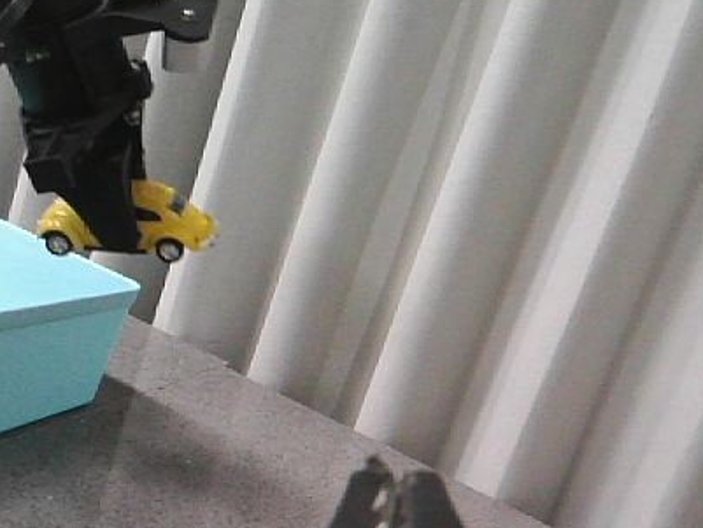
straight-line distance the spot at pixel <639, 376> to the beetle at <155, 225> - 42.6 centimeters
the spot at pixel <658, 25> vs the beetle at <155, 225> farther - the spot at pixel <658, 25>
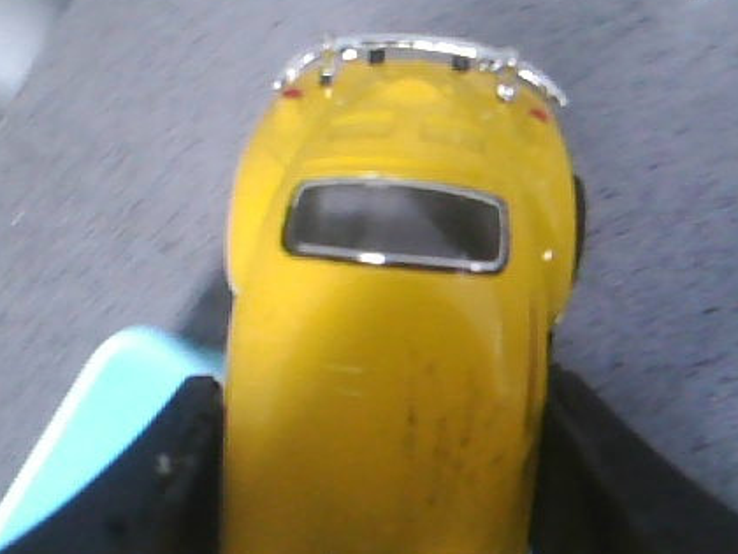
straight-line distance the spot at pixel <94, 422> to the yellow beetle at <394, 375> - 14.5 centimeters
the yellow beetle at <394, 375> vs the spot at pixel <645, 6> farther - the spot at pixel <645, 6>
